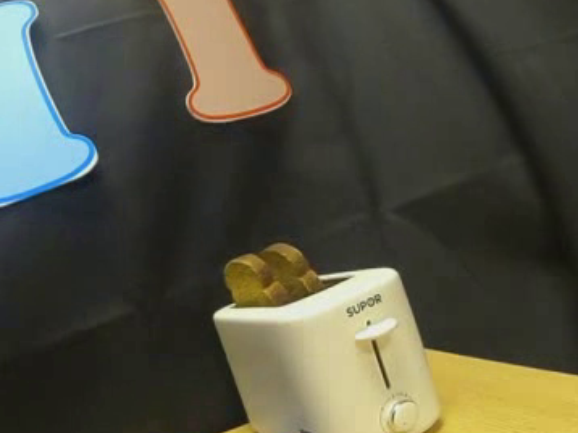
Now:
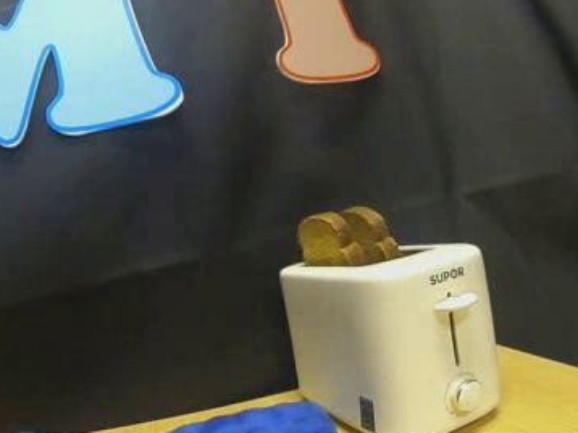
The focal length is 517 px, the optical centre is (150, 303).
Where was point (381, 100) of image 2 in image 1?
[296, 126]
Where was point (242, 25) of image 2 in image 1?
[149, 71]
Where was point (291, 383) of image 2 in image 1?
[239, 419]
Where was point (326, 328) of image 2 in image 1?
[260, 367]
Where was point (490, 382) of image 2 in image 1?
[425, 398]
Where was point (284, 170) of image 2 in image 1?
[207, 211]
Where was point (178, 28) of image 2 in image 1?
[86, 84]
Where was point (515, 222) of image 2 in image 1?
[445, 228]
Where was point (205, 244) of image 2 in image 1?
[138, 295]
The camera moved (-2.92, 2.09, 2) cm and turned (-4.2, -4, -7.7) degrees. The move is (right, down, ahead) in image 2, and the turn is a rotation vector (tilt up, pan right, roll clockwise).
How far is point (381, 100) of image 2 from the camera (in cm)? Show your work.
In image 1: (296, 126)
Lens distortion: too large to triangulate
Depth ≈ 56.9 cm
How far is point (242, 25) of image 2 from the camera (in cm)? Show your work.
In image 1: (149, 71)
Lens distortion: too large to triangulate
Depth ≈ 54.7 cm
